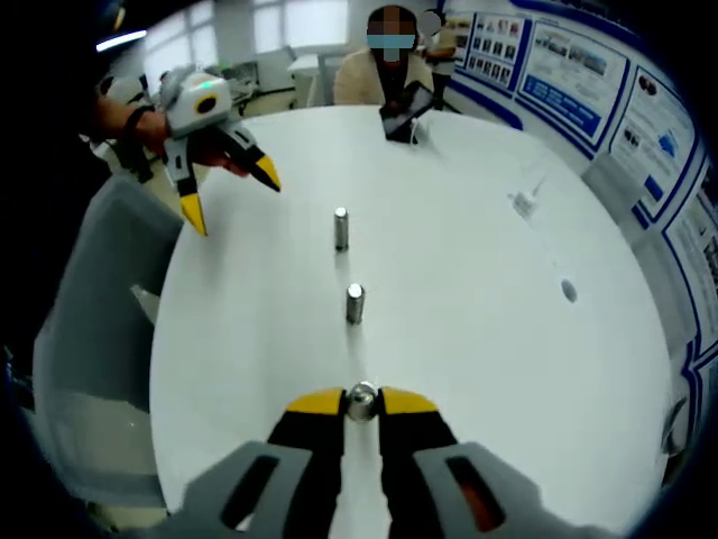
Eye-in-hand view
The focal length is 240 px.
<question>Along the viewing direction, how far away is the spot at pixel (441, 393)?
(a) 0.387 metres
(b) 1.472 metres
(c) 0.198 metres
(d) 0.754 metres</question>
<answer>(c) 0.198 metres</answer>
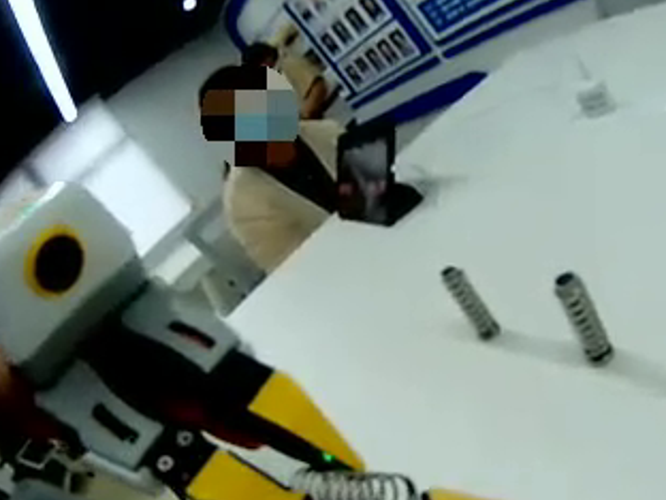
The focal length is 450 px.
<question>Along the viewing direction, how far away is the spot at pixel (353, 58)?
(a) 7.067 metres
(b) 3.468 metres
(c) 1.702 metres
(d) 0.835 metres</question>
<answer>(b) 3.468 metres</answer>
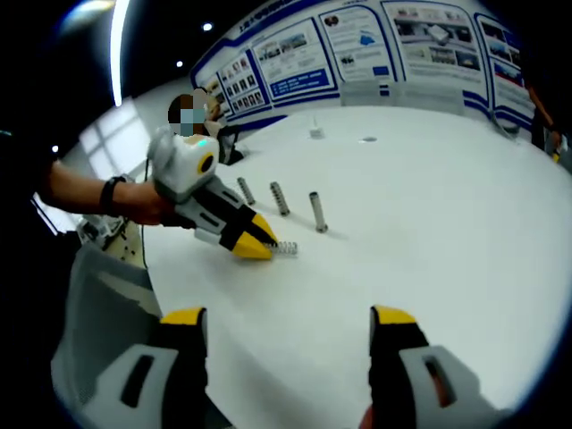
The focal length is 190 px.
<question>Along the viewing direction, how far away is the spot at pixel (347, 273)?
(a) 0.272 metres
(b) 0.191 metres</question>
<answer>(b) 0.191 metres</answer>
